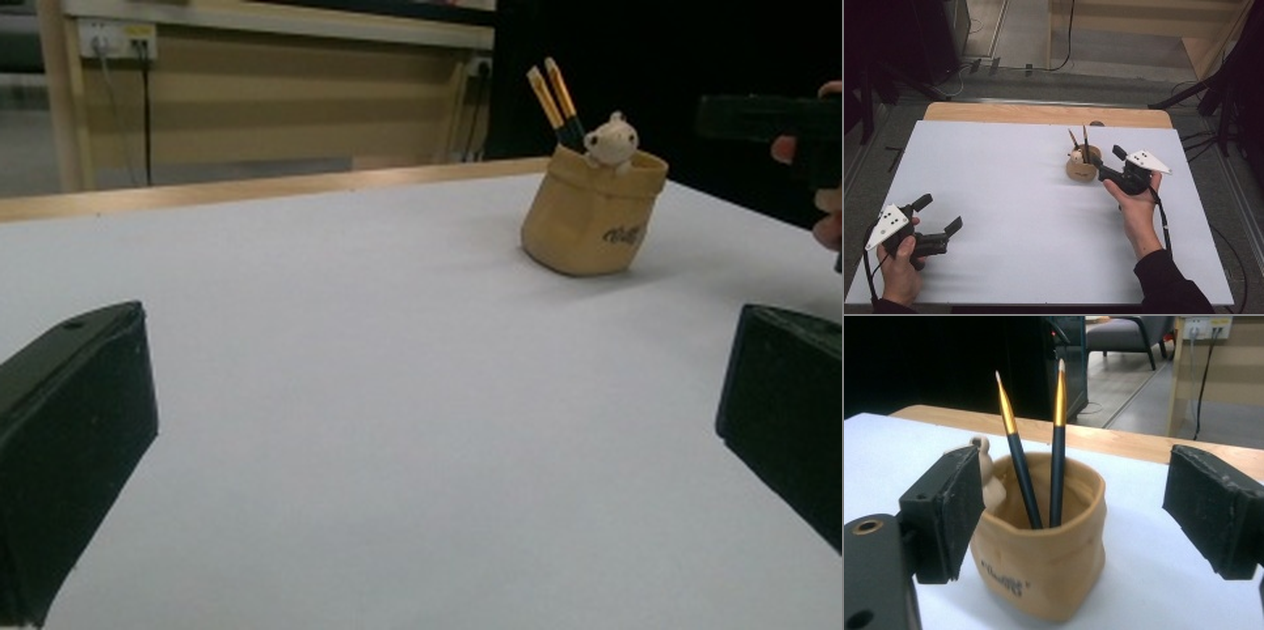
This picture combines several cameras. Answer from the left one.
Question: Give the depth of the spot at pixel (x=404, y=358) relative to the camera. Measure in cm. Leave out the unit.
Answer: 28.2

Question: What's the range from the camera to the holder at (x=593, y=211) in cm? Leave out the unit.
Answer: 37.8

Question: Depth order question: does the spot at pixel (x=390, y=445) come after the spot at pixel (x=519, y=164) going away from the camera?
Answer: No.

